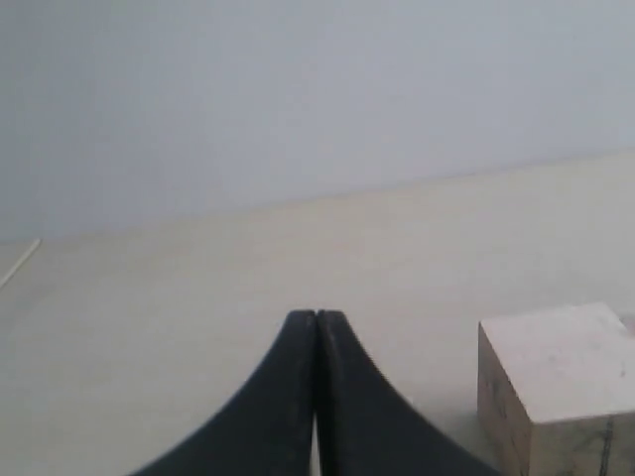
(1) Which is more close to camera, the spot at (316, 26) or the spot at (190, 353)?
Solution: The closer one is the spot at (190, 353).
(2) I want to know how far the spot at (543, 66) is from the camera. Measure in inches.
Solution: 23.4 in or so.
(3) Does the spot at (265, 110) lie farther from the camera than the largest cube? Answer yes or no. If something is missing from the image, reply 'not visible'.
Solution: Yes
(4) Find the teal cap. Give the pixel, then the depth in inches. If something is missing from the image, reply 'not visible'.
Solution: not visible
